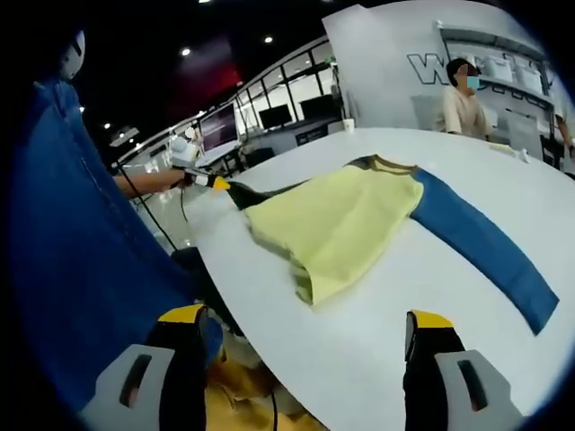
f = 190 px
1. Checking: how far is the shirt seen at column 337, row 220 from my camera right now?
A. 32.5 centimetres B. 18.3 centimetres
A
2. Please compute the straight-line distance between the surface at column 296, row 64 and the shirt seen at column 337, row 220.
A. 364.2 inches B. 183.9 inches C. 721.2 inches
B
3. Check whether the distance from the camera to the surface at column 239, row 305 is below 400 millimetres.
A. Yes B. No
A
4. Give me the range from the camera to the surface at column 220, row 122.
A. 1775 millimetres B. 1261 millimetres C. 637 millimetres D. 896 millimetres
D
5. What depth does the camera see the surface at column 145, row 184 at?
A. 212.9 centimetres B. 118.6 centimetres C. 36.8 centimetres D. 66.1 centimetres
C
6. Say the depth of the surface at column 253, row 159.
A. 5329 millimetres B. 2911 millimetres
B
